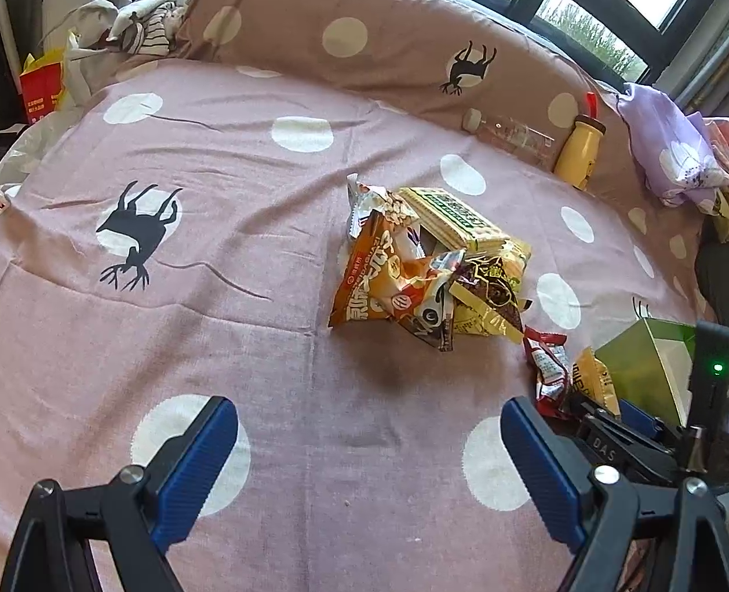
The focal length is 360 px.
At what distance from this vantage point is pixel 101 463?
13.7 centimetres

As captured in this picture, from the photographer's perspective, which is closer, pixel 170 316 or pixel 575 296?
pixel 170 316

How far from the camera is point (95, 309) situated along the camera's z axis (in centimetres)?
18.1

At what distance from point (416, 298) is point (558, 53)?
0.632 m

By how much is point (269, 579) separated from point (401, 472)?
101 millimetres

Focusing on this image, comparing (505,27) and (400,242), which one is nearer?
(400,242)

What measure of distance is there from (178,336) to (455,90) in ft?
1.739

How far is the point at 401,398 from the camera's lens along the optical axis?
0.223m

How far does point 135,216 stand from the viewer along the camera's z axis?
0.228 metres

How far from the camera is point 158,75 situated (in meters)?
0.343

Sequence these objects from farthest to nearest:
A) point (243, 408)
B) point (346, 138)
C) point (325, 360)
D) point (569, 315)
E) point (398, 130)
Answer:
point (398, 130) > point (346, 138) > point (569, 315) > point (325, 360) > point (243, 408)

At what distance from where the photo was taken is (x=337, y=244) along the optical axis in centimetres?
28.1

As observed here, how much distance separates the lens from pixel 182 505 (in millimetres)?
68

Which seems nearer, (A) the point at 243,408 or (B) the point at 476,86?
(A) the point at 243,408

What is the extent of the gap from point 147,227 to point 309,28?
40.6 cm

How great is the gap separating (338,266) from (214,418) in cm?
18.4

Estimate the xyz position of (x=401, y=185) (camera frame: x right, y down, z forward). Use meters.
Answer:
(0.037, -0.112, 0.346)

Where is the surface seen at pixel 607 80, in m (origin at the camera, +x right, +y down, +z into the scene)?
(0.989, -0.899, 1.009)

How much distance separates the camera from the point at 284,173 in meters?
0.302

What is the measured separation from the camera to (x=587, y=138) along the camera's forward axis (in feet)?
1.637

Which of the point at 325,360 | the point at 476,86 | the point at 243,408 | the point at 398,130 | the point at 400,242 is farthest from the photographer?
the point at 476,86

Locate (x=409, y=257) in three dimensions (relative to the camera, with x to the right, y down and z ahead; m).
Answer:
(0.034, -0.029, 0.264)

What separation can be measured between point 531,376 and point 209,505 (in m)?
0.252
